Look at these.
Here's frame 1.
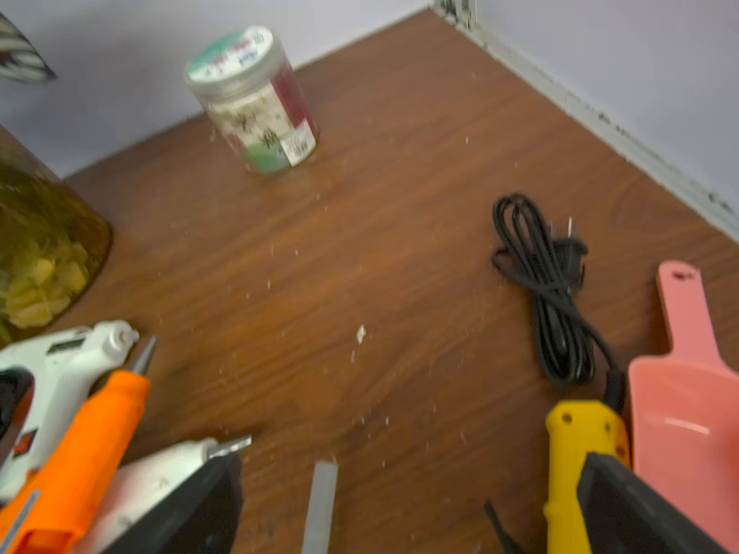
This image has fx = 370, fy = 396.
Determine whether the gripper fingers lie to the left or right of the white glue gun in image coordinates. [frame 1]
right

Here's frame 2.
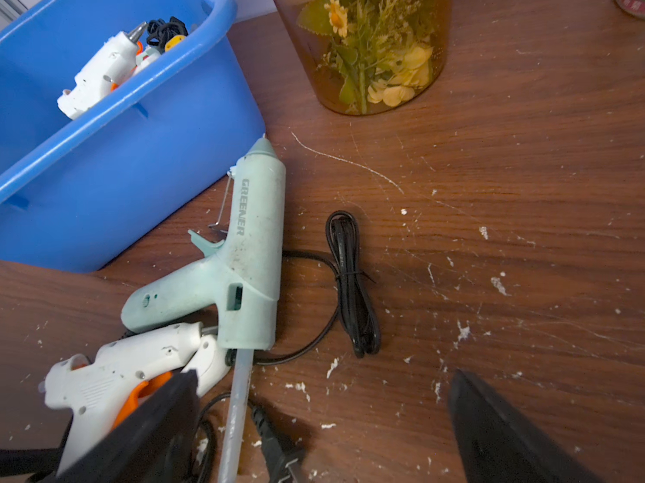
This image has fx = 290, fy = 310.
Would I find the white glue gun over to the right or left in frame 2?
left

